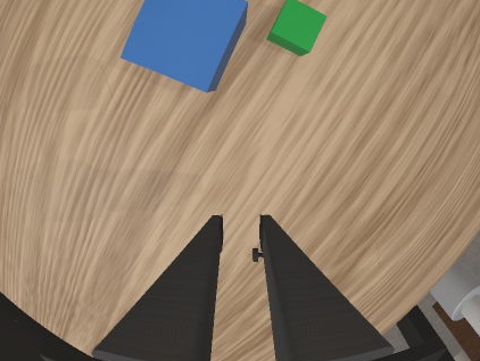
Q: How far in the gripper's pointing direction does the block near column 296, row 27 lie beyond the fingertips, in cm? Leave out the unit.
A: 5.2
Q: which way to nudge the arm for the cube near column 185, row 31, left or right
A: left
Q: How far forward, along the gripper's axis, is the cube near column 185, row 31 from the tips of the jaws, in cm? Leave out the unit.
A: 2.3
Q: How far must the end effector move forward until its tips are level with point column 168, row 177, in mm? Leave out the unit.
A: 86
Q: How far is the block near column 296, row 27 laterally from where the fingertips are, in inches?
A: right by 1.6
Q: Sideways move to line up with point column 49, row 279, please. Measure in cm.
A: left by 28.0
